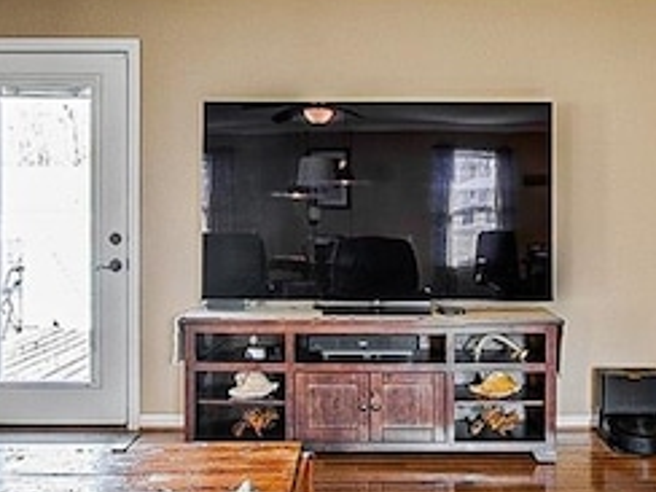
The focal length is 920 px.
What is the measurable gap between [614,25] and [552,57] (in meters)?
0.38

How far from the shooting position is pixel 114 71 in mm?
4954

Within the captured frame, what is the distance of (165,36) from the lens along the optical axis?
4946 mm

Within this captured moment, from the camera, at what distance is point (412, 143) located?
4581 mm

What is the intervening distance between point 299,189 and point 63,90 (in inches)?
56.1

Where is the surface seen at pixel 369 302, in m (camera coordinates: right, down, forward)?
(0.22, 0.28, 4.66)

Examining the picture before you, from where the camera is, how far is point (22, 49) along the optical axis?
498cm

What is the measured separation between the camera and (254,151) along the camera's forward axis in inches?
183

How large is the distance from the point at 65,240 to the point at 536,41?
273 cm

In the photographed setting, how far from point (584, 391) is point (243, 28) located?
268cm

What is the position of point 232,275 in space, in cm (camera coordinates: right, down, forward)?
(-47, 14, 468)

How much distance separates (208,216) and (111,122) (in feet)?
2.63

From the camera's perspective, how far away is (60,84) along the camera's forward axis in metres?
4.98

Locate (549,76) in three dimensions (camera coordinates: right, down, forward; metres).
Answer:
(1.20, -0.91, 4.81)

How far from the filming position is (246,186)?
4656 mm

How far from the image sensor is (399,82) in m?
4.86

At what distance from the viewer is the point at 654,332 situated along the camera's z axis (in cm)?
485

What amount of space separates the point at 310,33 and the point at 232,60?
44 centimetres
